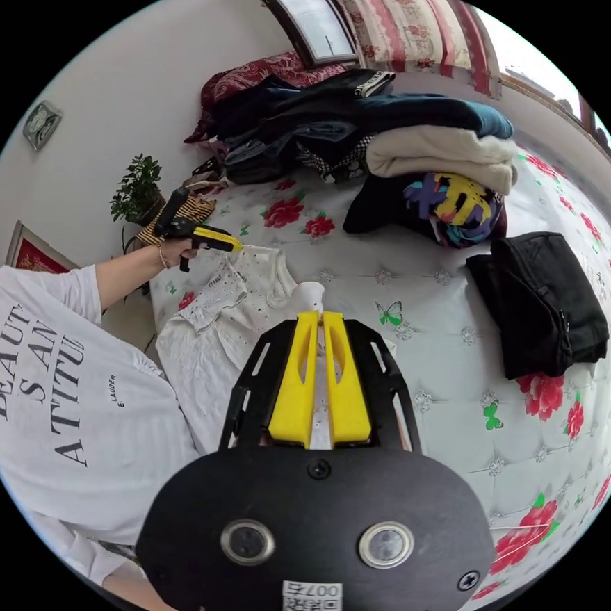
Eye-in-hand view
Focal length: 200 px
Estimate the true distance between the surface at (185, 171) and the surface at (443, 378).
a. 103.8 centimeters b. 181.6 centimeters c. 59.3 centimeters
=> b. 181.6 centimeters
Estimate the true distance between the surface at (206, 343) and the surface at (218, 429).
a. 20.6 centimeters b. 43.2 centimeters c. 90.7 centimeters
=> a. 20.6 centimeters
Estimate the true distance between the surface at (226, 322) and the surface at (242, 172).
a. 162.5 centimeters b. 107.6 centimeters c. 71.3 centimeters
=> c. 71.3 centimeters
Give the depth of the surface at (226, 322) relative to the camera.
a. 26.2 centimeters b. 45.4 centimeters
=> b. 45.4 centimeters
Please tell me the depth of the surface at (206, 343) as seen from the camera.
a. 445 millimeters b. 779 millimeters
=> a. 445 millimeters
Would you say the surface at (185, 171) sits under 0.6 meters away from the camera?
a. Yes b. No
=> b. No
